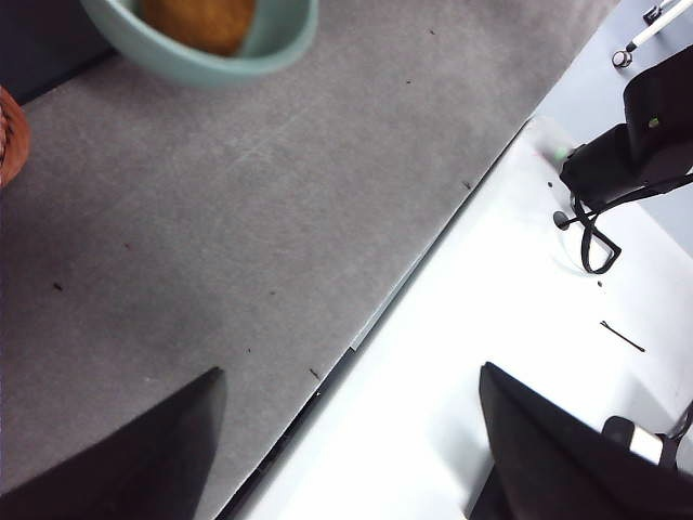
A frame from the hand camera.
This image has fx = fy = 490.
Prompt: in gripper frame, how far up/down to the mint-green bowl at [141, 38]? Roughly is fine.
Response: Up 88 mm

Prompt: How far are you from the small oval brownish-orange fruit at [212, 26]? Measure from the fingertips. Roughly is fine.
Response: About 256 mm

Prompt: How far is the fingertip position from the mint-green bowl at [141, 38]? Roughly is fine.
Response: About 214 mm

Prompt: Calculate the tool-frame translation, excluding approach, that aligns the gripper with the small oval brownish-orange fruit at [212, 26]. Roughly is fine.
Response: Left 86 mm, up 99 mm

